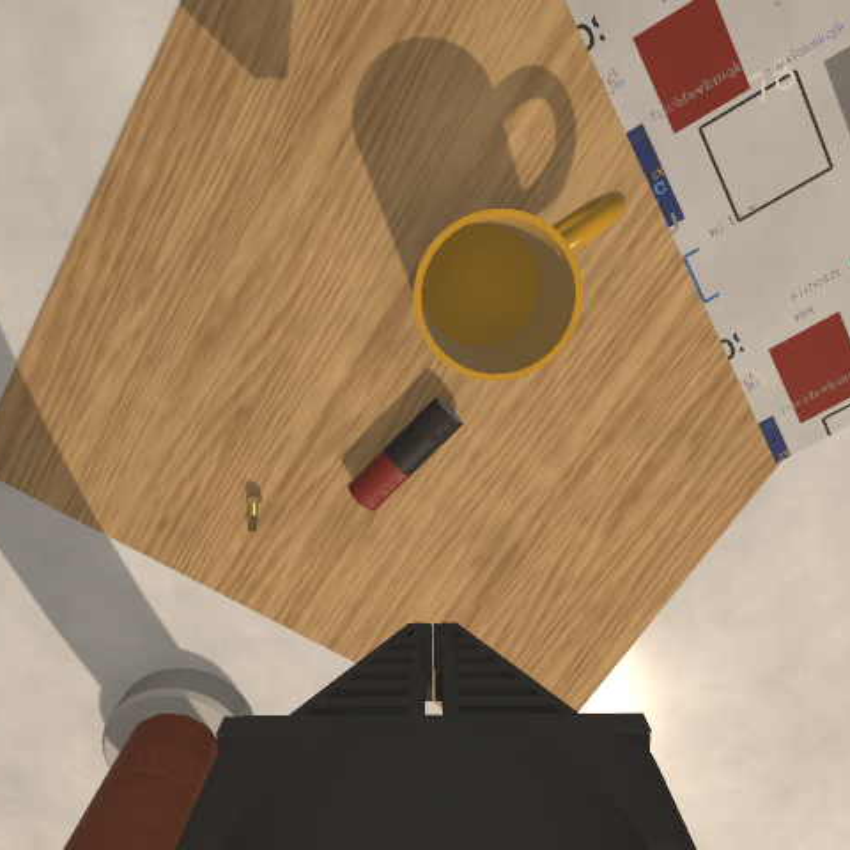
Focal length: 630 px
### What horizontal-and-vertical displacement aligns the gripper with the mug seen at (x=505, y=287)? Roughly is fine.
2 in to the right; 4 in up

### what move, relative to the hand itself, reaches the sheet of paper seen at (x=819, y=186)
Roughly is fine.
8 in to the right; 6 in up; 7 in forward

### need to line the fingers up with the bolt seen at (x=254, y=509), which way, left or right?
left

### how far in front of the tool tip is the battery seen at (x=404, y=454), along the approach
Roughly is fine.
about 7 in

